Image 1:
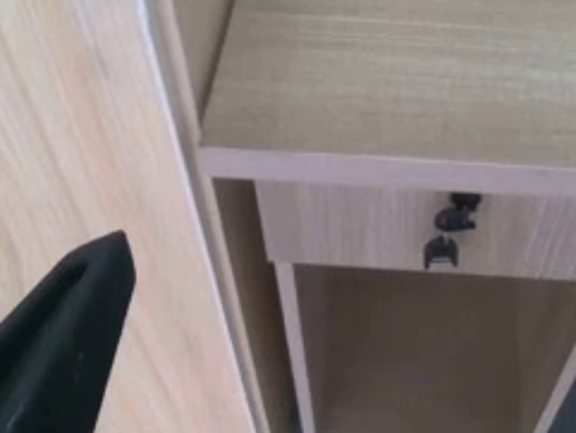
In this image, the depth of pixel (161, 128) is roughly 51 centimetres.
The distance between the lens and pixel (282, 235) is 59 centimetres.
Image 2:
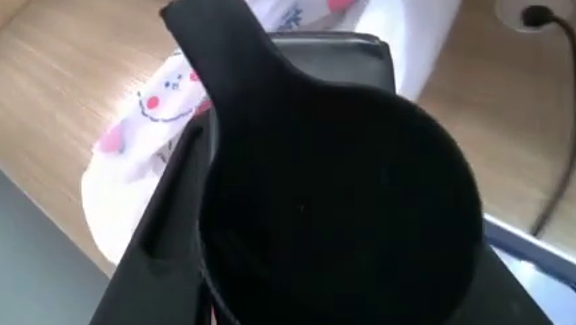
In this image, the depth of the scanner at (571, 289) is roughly 23 centimetres.
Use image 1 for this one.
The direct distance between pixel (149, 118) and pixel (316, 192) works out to 12 centimetres.
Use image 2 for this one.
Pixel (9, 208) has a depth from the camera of 133 centimetres.
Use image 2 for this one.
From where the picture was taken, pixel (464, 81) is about 38 centimetres away.
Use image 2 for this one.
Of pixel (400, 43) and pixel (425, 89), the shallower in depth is pixel (400, 43).
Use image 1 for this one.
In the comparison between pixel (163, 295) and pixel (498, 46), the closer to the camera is pixel (498, 46).
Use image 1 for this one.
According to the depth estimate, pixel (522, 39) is 55 centimetres from the camera.
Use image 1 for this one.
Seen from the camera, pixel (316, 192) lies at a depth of 54 centimetres.
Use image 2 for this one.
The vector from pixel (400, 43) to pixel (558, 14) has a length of 18 centimetres.
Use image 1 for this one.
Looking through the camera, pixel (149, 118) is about 51 centimetres away.
